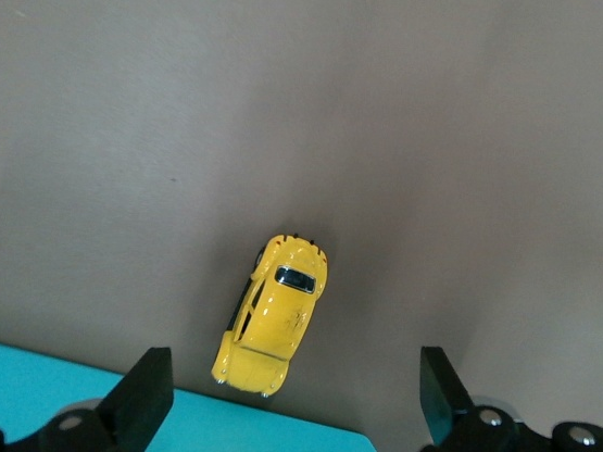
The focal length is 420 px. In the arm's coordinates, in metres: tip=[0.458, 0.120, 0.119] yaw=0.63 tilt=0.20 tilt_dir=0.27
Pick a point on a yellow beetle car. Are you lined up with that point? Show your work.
Yellow beetle car: pixel (271, 318)
Where the gripper would land: (278, 278)
Offset right in the picture ≈ -0.006 m
Offset up in the picture ≈ -0.023 m
Picture right, in the arm's axes = (cos(yaw), sin(yaw)) = (cos(0.63), sin(0.63)) = (0.808, 0.589)
Picture up, in the arm's axes = (-sin(yaw), cos(yaw)) = (-0.589, 0.808)
Move = offset right * picture right + offset up * picture up = -0.006 * (0.808, 0.589) + (-0.023) * (-0.589, 0.808) = (0.009, -0.022) m
New position = tip + move = (0.458, 0.120) + (0.009, -0.022) = (0.467, 0.098) m
Length of the move = sqrt(0.009^2 + (-0.022)^2) = 0.024 m
Lined up (within 0.02 m)? 0.024 >= 0.02, so no
